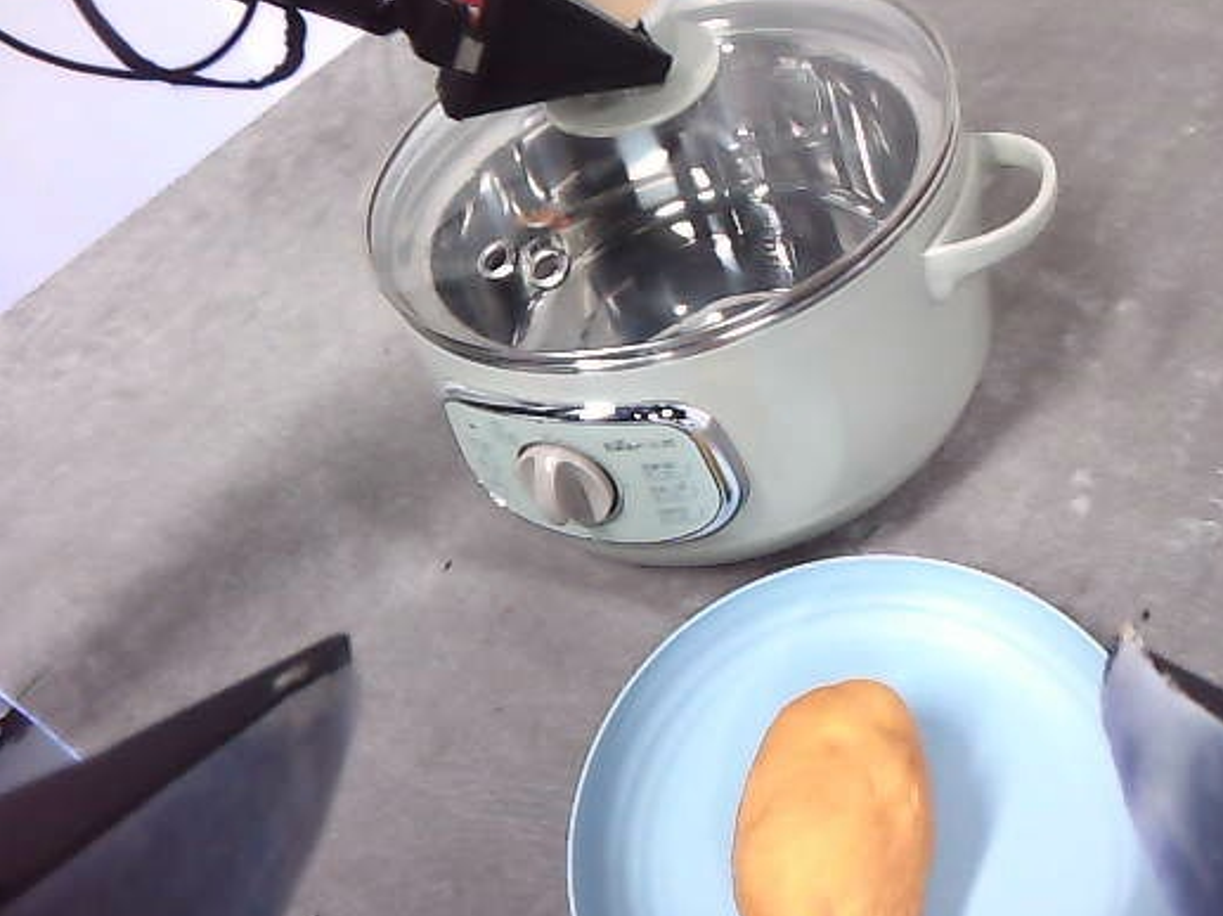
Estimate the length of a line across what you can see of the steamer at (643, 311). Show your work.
True size ≈ 23.8 cm
Opposite edges: (457, 449), (957, 82)
Size in pixels = sqrt((957 - 457)^2 + (449 - 82)^2) = 620 px
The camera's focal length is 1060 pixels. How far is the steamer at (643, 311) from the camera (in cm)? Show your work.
Depth = focal length * true size / size in pixels = 1060 * 23.8 / 620 = 40.7 cm
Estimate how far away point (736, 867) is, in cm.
32.7
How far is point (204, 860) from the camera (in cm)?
9.3
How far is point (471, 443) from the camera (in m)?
0.41
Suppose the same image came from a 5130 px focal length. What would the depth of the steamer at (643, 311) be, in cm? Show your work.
Depth = focal length * true size / size in pixels = 5130 * 23.8 / 620 = 196.9 cm
